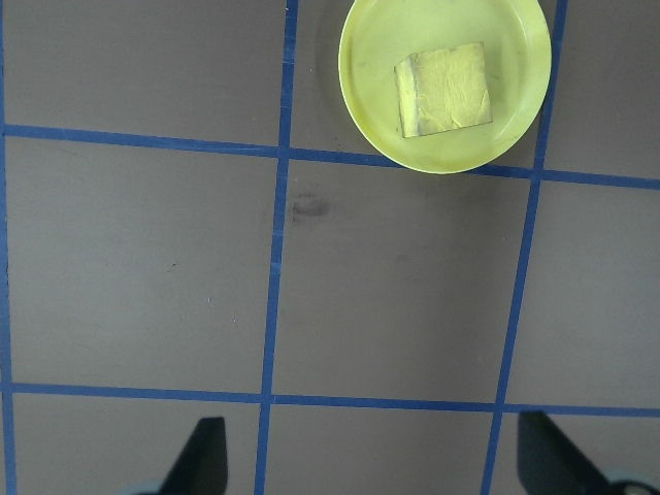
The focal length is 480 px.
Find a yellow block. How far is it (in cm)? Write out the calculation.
Location: (443, 90)
Edges: (398, 95), (486, 84)
Apparent size = √((486 - 398)² + (95 - 84)²) = 89 px
Actual size ≈ 7.2 cm
Depth = focal length × actual size / apparent size = 480 × 7.2 / 89 = 38.8 cm
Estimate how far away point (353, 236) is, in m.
0.44
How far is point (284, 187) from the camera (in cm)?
43.0
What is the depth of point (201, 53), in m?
0.40
